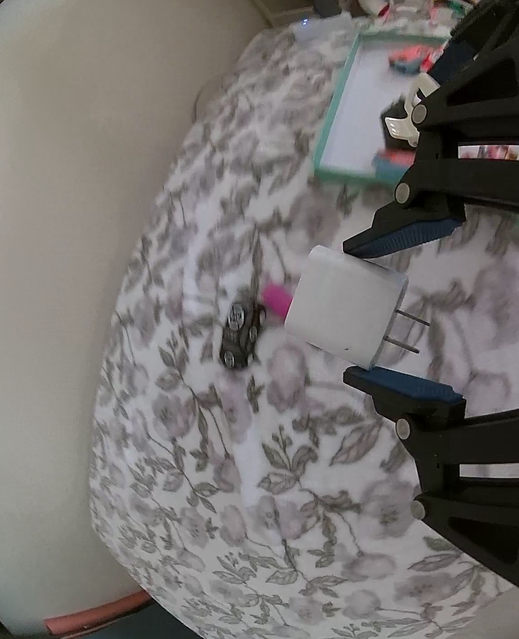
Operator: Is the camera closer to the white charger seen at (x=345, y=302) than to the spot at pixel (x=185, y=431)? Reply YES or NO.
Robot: YES.
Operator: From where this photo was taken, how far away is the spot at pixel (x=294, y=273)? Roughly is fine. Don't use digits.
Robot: Twenty-seven centimetres.
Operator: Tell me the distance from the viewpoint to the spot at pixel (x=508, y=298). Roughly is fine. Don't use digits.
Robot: Sixteen centimetres.
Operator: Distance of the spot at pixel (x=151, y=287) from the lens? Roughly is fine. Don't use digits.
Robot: Thirty-eight centimetres.
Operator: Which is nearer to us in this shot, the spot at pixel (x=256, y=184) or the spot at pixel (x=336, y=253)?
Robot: The spot at pixel (x=336, y=253).
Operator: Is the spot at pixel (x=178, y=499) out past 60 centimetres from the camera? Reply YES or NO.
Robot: NO.
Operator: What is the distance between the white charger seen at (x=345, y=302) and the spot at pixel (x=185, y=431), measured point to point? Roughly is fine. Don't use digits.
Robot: Twenty-nine centimetres.
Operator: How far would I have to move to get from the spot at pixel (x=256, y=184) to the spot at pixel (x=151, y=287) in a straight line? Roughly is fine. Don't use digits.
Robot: Twenty centimetres.
